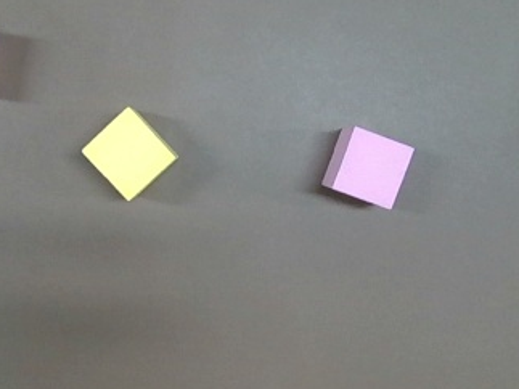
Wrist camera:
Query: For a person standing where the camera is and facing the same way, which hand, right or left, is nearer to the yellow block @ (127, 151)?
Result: Left
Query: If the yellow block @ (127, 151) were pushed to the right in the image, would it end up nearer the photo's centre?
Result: Yes
